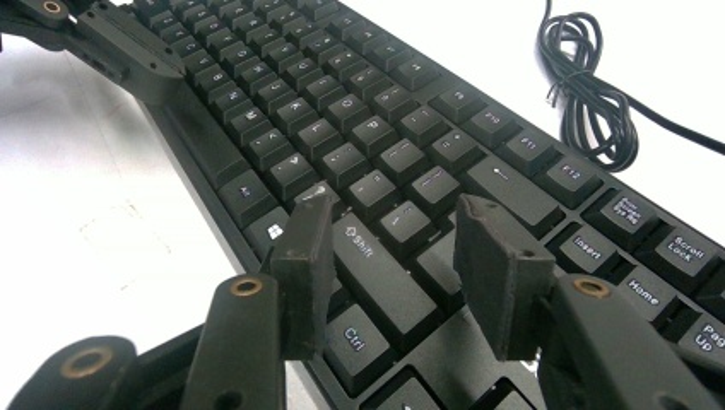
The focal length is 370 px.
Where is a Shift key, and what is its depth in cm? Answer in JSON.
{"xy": [399, 304], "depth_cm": 11.5}
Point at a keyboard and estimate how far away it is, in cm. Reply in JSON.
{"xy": [313, 111], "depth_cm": 16.7}
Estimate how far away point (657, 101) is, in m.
0.188
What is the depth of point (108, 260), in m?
0.154
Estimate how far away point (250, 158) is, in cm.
16.0
